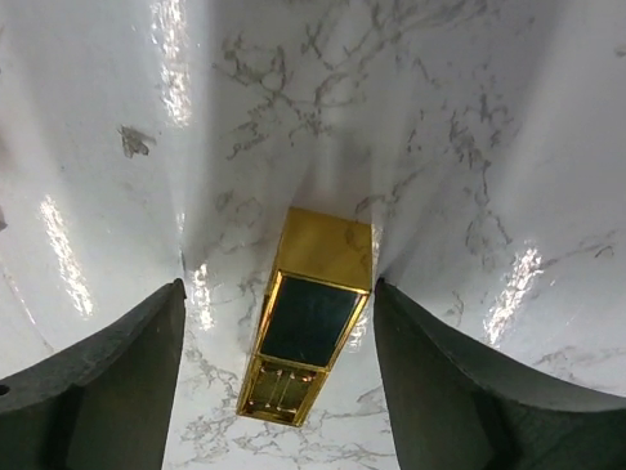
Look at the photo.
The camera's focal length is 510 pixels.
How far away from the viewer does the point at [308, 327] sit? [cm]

13.3 centimeters

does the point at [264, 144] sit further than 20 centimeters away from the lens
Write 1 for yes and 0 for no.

0

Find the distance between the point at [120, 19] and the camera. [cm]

10.0 centimeters

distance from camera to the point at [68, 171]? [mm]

129 millimeters

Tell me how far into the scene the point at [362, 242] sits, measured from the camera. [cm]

13.0 centimeters

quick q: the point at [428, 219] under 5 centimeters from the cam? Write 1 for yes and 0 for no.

0

